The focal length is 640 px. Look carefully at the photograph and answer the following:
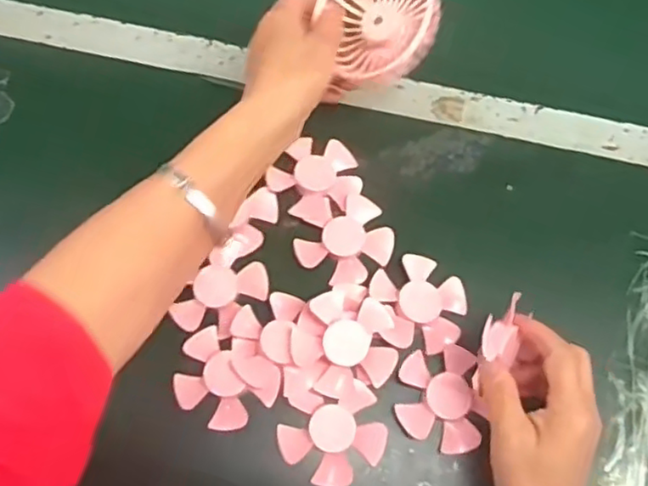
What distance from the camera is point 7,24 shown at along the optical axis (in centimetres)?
54.7

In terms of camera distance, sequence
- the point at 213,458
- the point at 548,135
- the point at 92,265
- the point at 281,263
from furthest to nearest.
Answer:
the point at 548,135, the point at 281,263, the point at 213,458, the point at 92,265

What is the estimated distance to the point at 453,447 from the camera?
43.7cm

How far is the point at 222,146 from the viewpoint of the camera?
0.395 m

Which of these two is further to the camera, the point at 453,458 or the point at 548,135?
the point at 548,135

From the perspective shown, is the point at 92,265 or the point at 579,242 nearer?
the point at 92,265

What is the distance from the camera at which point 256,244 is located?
48.1 cm

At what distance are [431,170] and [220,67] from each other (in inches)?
7.72

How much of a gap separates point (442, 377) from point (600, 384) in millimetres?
117

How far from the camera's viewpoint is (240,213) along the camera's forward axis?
1.591ft

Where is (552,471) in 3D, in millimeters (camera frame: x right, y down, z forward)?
(135, 135, 381)

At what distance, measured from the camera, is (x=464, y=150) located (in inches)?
20.28

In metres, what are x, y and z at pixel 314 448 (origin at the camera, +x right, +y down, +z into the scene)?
(-0.006, 0.138, 0.430)

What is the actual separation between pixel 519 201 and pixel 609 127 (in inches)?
3.95

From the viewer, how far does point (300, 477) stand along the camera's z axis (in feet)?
1.390

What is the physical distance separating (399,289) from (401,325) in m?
0.027

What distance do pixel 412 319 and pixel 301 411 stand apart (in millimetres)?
102

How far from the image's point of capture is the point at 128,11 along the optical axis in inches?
34.22

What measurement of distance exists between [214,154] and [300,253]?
11.6cm

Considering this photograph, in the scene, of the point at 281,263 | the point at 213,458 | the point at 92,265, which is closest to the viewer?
the point at 92,265

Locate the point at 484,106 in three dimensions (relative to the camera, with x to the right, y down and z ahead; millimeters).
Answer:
(132, -112, 528)

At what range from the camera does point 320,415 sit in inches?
17.16
